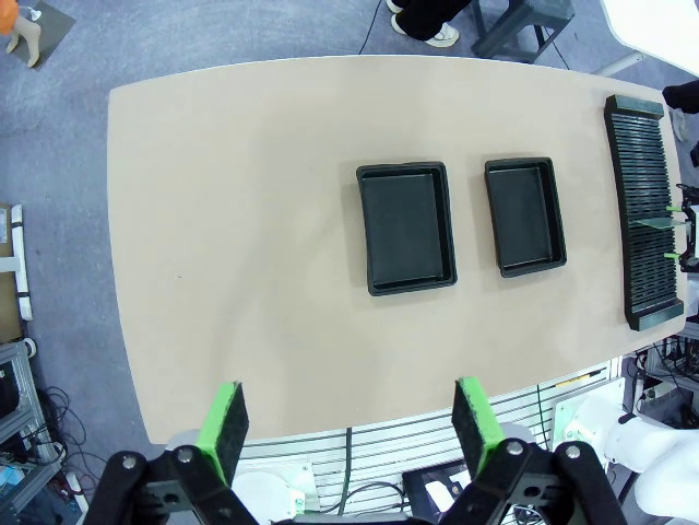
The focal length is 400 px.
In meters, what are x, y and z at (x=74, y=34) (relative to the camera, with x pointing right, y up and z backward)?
(-1.235, 1.043, -1.221)

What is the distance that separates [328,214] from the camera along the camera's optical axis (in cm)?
58.5

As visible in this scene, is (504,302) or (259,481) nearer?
(504,302)

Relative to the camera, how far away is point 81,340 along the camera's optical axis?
135.9cm

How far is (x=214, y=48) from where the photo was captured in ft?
4.426

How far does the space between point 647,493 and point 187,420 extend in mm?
855

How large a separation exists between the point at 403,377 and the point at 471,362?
0.121 m

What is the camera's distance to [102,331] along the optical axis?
54.02 inches

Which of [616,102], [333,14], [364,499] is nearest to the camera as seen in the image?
[616,102]

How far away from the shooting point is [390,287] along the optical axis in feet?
1.930

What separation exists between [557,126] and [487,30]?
1.230m

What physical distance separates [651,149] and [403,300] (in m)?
0.653

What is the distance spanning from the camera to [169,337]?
0.561m

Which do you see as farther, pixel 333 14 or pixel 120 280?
pixel 333 14

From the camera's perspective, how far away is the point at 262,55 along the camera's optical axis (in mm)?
1385

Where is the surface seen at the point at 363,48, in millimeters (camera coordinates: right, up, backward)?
(54, 896, -1447)

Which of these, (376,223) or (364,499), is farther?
(364,499)

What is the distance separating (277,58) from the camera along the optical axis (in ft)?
4.582

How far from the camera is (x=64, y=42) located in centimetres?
121.5

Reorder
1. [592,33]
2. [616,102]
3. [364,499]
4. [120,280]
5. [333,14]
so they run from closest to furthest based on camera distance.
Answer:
[120,280], [616,102], [364,499], [333,14], [592,33]

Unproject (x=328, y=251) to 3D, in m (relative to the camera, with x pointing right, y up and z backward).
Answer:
(-0.033, 0.024, -0.588)

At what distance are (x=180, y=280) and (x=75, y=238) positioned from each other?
45.50 inches

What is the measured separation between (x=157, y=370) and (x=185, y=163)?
1.070 ft
